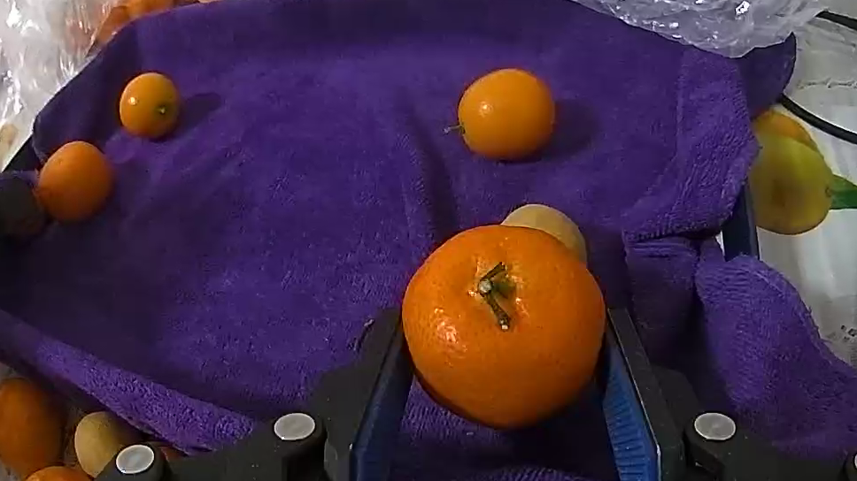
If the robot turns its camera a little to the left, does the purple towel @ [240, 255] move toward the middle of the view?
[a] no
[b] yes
[b]
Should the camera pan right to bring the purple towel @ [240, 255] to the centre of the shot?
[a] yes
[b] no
[b]
